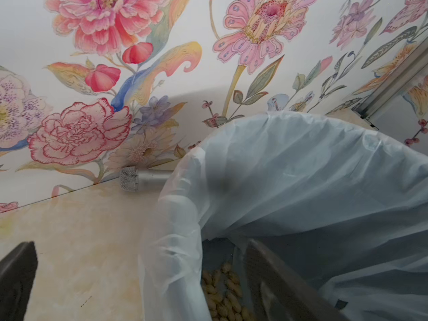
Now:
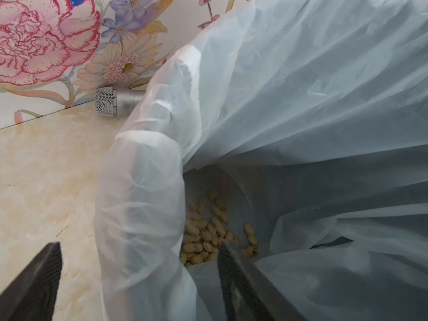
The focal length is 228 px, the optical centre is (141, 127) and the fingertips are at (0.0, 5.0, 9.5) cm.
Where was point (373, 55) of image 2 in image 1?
[318, 150]
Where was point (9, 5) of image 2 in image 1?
[75, 112]
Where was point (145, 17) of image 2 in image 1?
[163, 116]
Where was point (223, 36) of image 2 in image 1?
[217, 141]
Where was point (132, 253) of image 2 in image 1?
[174, 263]
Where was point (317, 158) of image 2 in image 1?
[305, 228]
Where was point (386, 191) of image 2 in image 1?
[362, 256]
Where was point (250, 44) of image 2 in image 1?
[235, 144]
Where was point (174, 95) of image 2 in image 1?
[191, 175]
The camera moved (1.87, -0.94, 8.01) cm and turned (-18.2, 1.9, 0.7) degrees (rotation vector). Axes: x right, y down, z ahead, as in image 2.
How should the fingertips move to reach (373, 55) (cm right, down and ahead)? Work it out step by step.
Same point in image 1: (318, 150)
Lens distortion: small
Without the rotation = (318, 150) rotated by (18.2, -1.9, -0.7) degrees = (309, 75)
Shift in x = 309 - 373 = -64 px
Pixels from centre = 309 - 141 = 168 px
Depth = (focal length * move right - pixels from centre * move ahead) / shift = (228 * 1.87 - 168 * 8.01) / (-64) = (426.36 - 1345.68) / (-64) = -919.32 / (-64) = 14.4 cm
Right of the camera ~ 14.7 cm
Down from the camera ~ -4.2 cm
Offset = (right, down, depth) - fingertips = (14.7, -4.2, 14.4) - (0.0, 5.0, 9.5) = (14.7, -9.2, 4.9) cm
Between the fingers? no
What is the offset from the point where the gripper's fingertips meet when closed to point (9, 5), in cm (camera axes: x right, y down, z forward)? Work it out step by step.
Same point in image 1: (75, 112)
Lens distortion: small
Without the rotation = (75, 112) rotated by (18.2, -1.9, -0.7) degrees = (61, 35)
Shift in x = 61 - 9 = 52 px
Pixels from centre = 61 - 141 = -80 px
Depth = (focal length * move right - pixels from centre * move ahead) / shift = (228 * 1.87 - (-80) * 8.01) / 52 = (426.36 - (-640.8)) / 52 = 1067.16 / 52 = 20.5 cm
Right of the camera ~ -11.8 cm
Down from the camera ~ -10.2 cm
Offset = (right, down, depth) - fingertips = (-11.8, -10.2, 20.5) - (0.0, 5.0, 9.5) = (-11.8, -15.2, 11.0) cm
Between the fingers? no
